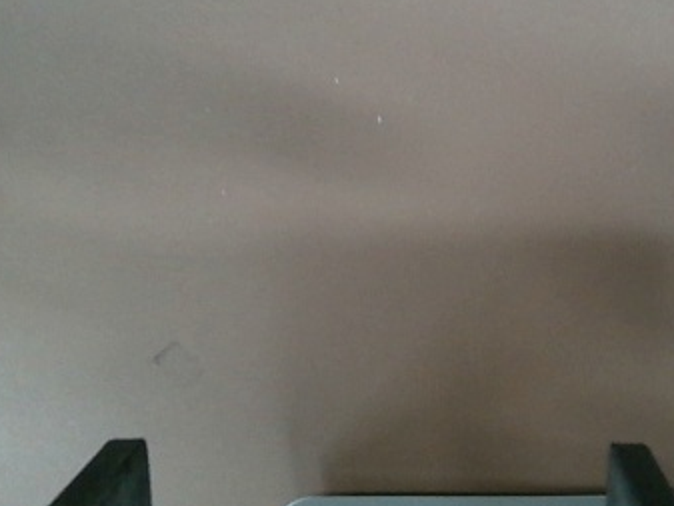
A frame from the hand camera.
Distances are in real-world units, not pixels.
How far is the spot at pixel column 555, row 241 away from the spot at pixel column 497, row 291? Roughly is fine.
roughly 4 centimetres
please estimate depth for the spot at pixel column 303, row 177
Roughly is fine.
Roughly 37 centimetres from the viewpoint.
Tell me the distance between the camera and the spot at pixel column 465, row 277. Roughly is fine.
Around 37 centimetres.
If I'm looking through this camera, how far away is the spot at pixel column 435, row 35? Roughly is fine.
That's 33 centimetres.
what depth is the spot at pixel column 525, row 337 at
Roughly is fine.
Around 38 centimetres.
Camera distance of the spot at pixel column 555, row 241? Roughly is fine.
It's about 36 centimetres away.
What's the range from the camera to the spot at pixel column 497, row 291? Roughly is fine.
I'd say 37 centimetres.
